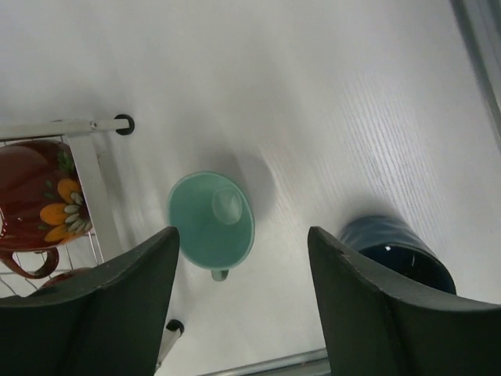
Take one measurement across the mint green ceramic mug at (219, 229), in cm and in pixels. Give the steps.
Real size ~ 9.2 cm
Edge pixels: (174, 186), (247, 255)
Size in pixels = sqrt((247 - 174)**2 + (255 - 186)**2) = 100 px
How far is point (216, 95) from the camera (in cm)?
31.4
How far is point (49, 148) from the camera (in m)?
0.29
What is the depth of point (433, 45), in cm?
26.4
